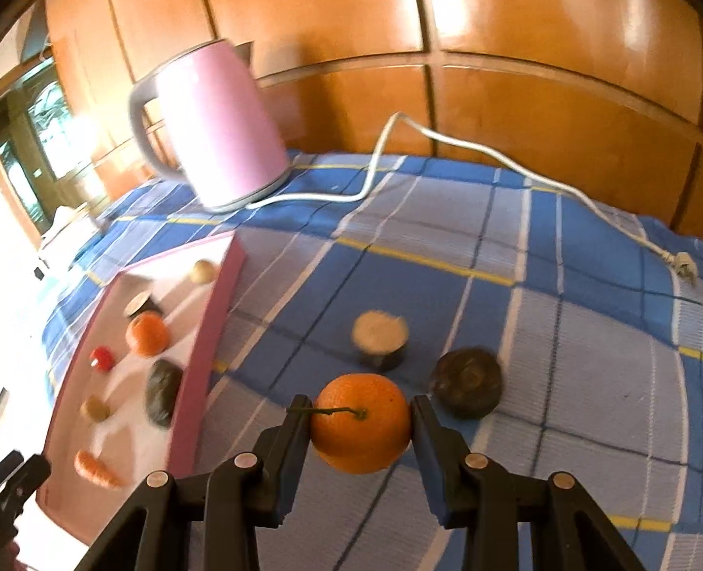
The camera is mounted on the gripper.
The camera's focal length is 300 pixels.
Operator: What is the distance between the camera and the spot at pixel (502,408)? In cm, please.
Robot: 15.2
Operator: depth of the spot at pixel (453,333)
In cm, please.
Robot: 19.6
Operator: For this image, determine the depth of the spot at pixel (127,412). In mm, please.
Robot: 181
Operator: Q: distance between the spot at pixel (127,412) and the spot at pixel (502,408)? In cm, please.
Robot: 27.7
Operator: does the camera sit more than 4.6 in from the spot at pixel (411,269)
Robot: yes
